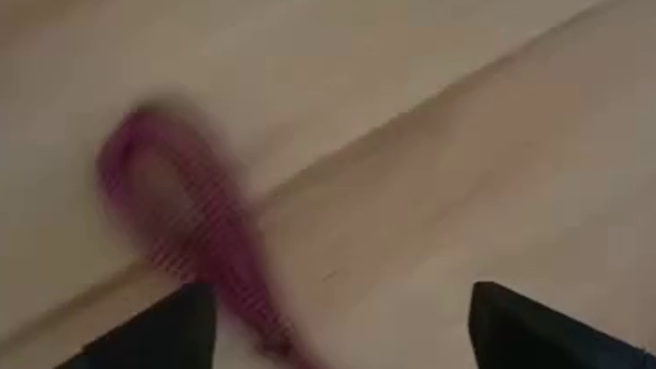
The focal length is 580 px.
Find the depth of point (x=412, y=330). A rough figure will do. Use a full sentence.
From where the picture was taken, point (x=412, y=330) is about 20 centimetres away.
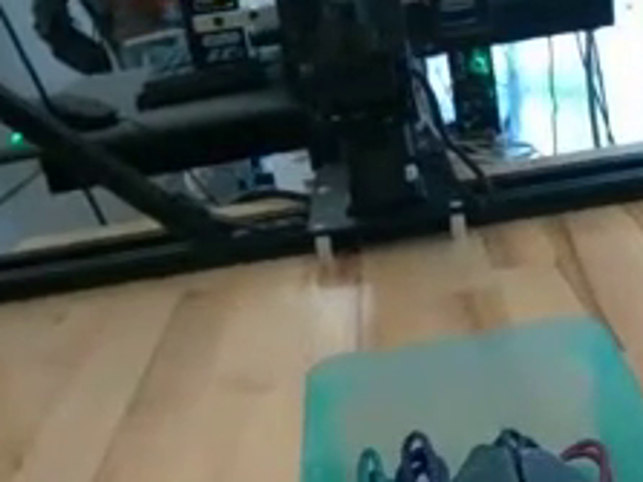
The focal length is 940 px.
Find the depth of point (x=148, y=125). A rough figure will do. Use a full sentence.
From where the picture was taken, point (x=148, y=125) is about 107 centimetres away.
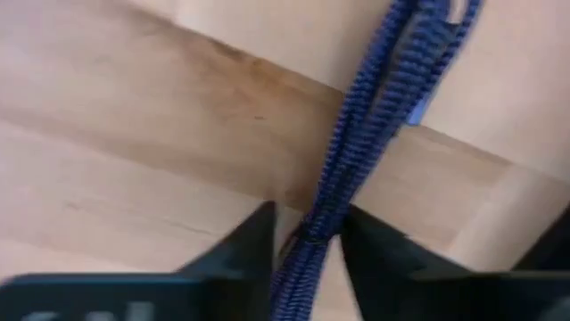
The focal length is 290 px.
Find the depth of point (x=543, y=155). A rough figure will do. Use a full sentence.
From where the picture was taken, point (x=543, y=155) is about 9 centimetres away.
